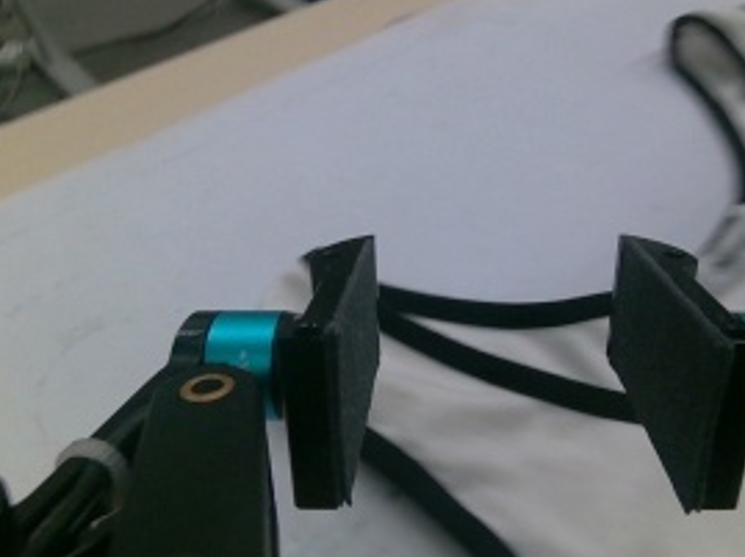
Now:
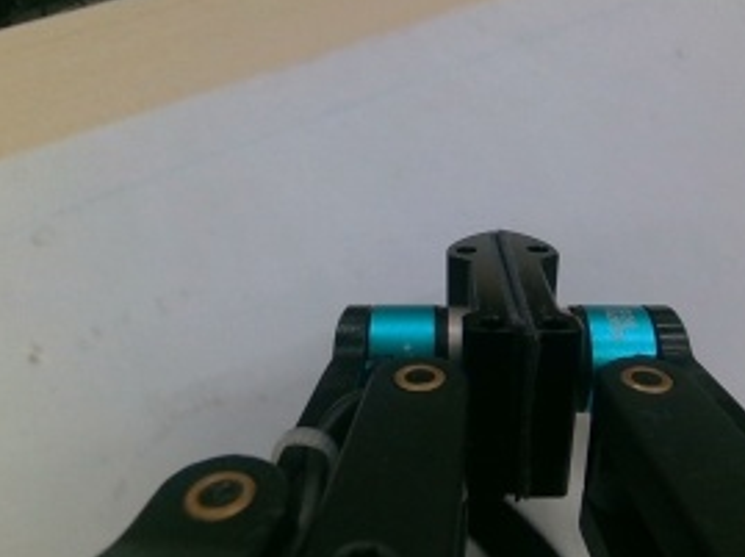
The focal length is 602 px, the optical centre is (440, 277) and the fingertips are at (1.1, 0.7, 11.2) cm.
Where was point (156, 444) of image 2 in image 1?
[62, 356]
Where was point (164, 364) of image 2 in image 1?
[64, 315]
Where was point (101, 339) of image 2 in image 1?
[20, 310]
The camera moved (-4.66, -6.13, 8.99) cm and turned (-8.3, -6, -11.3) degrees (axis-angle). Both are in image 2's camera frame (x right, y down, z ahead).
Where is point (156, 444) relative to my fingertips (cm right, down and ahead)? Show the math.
Same point in image 1: (62, 356)
Lens distortion: small
Without the rotation = (62, 356) rotated by (8.3, 6, 11.3) degrees = (145, 202)
Shift in y = 202 - 444 = -242 px
Pixels from centre = 202 - 277 = -75 px
Depth = (focal length · move down - pixels from centre · move ahead) / shift = (602 · (-6.13) - (-75) · 8.99) / (-242) = (-3690.26 - (-674.25)) / (-242) = -3016.01 / (-242) = 12.5 cm
Right of the camera = (x - centre x) · depth / focal length = (156 - 440) · 12.5 / 602 = -5.9 cm
Down from the camera = (y - centre y) · depth / focal length = (444 - 277) · 12.5 / 602 = 3.5 cm
Offset = (right, down, depth) - fingertips = (-5.9, 3.5, 12.5) - (1.1, 0.7, 11.2) = (-7.0, 2.8, 1.3) cm
Would closing now pinch that exact spot? no
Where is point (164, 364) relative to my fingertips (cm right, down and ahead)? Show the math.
Same point in image 1: (64, 315)
Lens distortion: small
Without the rotation = (64, 315) rotated by (8.3, 6, 11.3) degrees = (151, 163)
Shift in y = 163 - 364 = -201 px
Pixels from centre = 163 - 277 = -114 px
Depth = (focal length · move down - pixels from centre · move ahead) / shift = (602 · (-6.13) - (-114) · 8.99) / (-201) = (-3690.26 - (-1024.86)) / (-201) = -2665.4 / (-201) = 13.3 cm
Right of the camera = (x - centre x) · depth / focal length = (164 - 440) · 13.3 / 602 = -6.1 cm
Down from the camera = (y - centre y) · depth / focal length = (364 - 277) · 13.3 / 602 = 1.9 cm
Offset = (right, down, depth) - fingertips = (-6.1, 1.9, 13.3) - (1.1, 0.7, 11.2) = (-7.2, 1.2, 2.1) cm
Would closing now pinch that exact spot? no
